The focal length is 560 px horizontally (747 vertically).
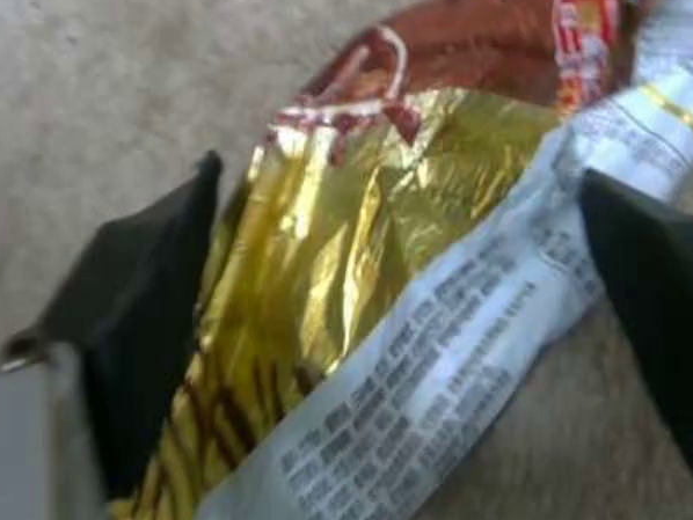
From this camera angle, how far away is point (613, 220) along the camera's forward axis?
11.9 cm

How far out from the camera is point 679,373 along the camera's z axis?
3.99 inches

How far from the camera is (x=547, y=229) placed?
13.3cm

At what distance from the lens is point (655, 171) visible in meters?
0.13

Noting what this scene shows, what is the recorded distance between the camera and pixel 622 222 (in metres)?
0.12

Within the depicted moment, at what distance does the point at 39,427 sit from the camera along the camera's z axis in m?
0.07

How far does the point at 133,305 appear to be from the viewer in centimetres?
9.4

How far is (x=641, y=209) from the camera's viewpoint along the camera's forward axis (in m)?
0.11
